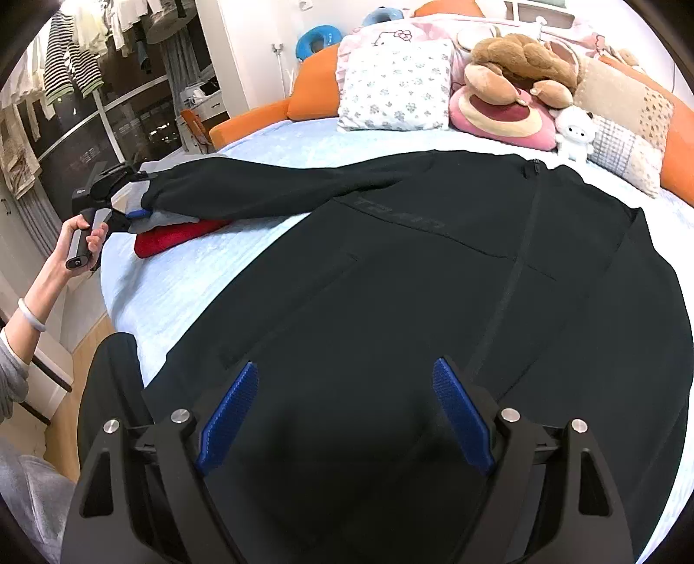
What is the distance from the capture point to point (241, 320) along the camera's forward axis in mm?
269

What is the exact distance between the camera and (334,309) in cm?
25.1

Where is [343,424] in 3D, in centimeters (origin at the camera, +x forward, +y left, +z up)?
(17.5, 0.4, -9.9)

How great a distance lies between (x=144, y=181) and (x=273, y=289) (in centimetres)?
41.9

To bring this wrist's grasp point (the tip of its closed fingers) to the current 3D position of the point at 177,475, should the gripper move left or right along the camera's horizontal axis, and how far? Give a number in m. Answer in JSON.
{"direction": "left", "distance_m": 0.045}

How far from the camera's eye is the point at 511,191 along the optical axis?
32.4cm

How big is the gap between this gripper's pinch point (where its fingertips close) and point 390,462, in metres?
0.087

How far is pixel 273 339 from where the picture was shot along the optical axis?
244mm

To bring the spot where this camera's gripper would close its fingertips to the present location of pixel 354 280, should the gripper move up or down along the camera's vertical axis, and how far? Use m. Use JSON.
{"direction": "up", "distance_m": 0.043}

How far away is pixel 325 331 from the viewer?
23.6 cm

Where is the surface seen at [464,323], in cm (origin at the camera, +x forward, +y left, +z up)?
(20.6, -9.6, -3.0)

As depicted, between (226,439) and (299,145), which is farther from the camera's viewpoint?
(299,145)

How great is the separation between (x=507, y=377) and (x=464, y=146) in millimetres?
600

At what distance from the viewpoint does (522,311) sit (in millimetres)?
197

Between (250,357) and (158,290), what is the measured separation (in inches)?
11.75

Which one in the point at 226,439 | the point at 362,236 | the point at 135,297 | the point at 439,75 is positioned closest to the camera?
the point at 226,439

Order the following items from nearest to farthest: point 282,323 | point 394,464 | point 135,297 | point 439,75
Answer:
1. point 394,464
2. point 282,323
3. point 135,297
4. point 439,75

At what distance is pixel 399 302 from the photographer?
23.8 centimetres

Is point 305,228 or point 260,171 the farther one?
point 260,171

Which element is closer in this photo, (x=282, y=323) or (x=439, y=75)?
(x=282, y=323)

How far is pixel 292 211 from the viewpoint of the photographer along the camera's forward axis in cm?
41.9

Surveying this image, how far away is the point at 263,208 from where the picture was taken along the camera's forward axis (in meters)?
0.422

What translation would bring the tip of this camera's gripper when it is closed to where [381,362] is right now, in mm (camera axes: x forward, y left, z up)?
(73, -25, -23)

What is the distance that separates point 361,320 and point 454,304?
0.274 ft

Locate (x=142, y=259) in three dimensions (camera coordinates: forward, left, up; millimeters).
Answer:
(499, 499, 67)

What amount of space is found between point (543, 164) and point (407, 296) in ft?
1.311

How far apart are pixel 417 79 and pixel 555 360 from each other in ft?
2.807
